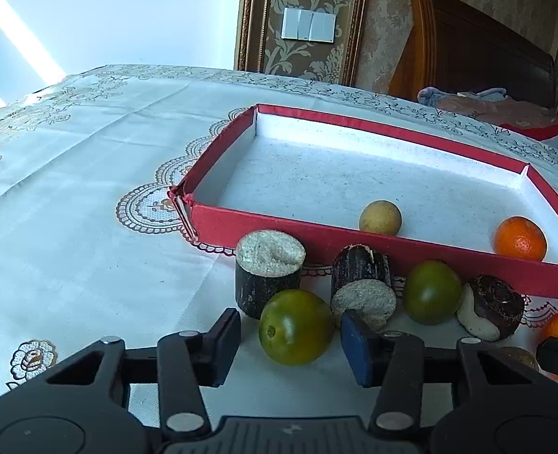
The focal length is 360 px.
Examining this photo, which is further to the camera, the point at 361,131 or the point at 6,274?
the point at 361,131

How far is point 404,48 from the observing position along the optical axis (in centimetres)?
112.5

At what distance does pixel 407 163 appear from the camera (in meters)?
0.351

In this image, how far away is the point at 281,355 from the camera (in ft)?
0.455

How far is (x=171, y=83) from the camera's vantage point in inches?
20.89

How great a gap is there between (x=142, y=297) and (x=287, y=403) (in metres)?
0.092

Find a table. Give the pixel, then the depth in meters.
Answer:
(56, 181), 0.262 meters

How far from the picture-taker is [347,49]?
1.006 meters

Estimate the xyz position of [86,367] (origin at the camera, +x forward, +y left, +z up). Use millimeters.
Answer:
(82, 53, -38)

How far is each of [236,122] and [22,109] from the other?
1.246 ft

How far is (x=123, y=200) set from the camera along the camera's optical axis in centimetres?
24.9

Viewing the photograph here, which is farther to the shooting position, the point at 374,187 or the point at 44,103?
the point at 44,103

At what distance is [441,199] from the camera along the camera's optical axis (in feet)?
0.984

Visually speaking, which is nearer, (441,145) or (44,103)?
(441,145)

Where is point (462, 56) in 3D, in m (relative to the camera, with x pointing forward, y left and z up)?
(1.188, -0.737, 0.694)

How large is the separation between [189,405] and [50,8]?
0.930 m

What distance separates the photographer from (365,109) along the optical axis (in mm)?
513

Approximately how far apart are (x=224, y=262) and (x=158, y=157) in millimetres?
155
